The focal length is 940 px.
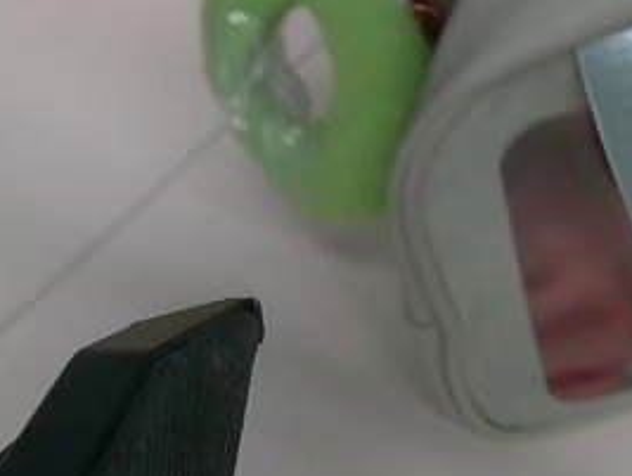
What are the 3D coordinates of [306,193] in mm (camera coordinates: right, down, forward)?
(-2, -10, 217)

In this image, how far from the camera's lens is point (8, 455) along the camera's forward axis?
7.2 cm

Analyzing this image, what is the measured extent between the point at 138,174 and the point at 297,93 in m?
0.139

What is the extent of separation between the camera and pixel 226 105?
22.1 cm

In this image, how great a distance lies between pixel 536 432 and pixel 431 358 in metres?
0.055

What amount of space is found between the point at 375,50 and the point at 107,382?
0.414 ft

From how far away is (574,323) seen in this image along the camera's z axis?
0.219 meters

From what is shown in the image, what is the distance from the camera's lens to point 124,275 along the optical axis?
0.328 metres

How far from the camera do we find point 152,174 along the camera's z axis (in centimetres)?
34.9

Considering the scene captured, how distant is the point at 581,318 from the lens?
0.713 ft

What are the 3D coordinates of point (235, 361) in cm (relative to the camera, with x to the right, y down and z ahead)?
(-0.8, 1.3, 9.9)

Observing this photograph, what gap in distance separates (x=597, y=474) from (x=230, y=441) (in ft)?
0.596

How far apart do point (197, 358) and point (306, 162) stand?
13.1cm

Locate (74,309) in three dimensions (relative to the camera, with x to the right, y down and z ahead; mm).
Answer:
(-78, 24, 326)

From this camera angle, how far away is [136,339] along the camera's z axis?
0.088 meters

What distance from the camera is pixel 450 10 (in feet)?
0.580

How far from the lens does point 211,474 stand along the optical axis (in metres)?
0.090

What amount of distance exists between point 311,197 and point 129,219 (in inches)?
5.49
